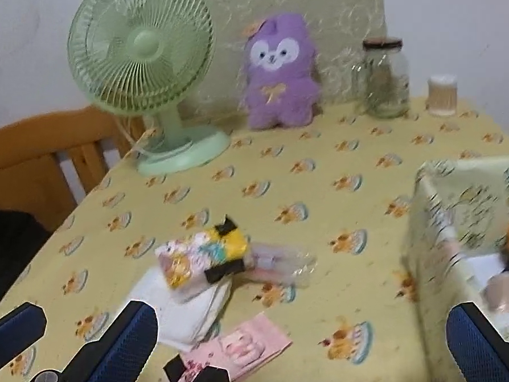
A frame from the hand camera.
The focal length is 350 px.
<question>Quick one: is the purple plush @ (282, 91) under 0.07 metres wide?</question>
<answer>no</answer>
